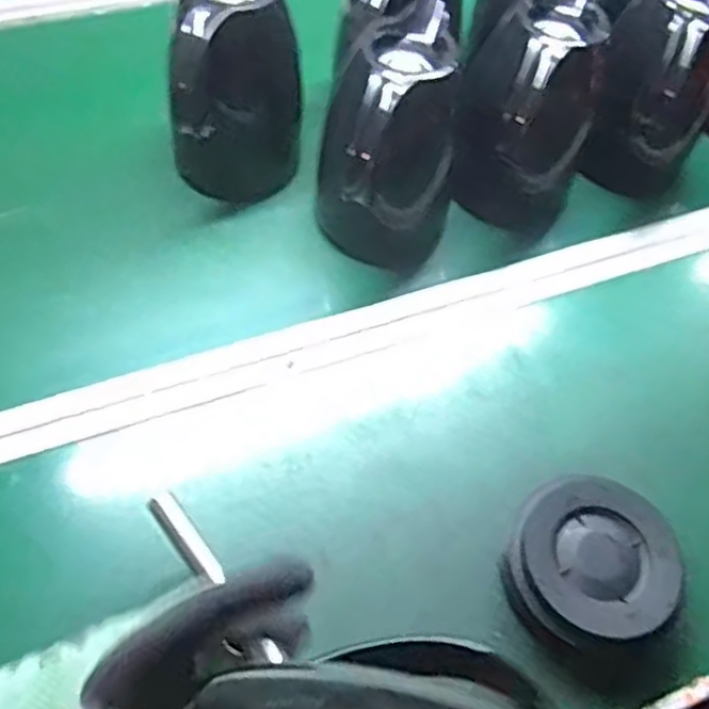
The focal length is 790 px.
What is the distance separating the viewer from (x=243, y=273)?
0.744 meters

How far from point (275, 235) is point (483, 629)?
15.55 inches

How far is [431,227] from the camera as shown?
715 millimetres

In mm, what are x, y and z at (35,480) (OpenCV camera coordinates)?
(-238, 93, 593)

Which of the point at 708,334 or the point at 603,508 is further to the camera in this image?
the point at 708,334

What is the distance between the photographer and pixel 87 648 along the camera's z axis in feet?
1.123

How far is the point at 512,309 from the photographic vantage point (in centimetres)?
70.6

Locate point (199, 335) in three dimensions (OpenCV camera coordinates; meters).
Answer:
(-0.145, -0.019, 0.738)

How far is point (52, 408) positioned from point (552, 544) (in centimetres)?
39.0

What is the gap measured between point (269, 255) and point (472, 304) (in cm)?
19.8

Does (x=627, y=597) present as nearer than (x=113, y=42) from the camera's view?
Yes

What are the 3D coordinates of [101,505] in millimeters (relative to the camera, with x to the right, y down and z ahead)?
(-192, 114, 606)

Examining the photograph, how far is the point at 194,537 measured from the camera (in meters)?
0.512

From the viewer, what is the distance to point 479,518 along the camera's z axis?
59.1cm

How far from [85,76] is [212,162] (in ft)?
0.704

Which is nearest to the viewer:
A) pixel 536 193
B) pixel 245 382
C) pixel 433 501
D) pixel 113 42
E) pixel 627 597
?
pixel 627 597

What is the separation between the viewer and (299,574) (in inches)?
14.90

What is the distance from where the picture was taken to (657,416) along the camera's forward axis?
677 mm

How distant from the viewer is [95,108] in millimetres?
824

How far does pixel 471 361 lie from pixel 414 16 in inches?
11.52

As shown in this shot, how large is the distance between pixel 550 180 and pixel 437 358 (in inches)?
7.96

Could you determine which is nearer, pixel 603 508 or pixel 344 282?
pixel 603 508

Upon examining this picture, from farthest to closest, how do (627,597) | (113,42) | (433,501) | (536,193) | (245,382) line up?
(113,42) → (536,193) → (245,382) → (433,501) → (627,597)
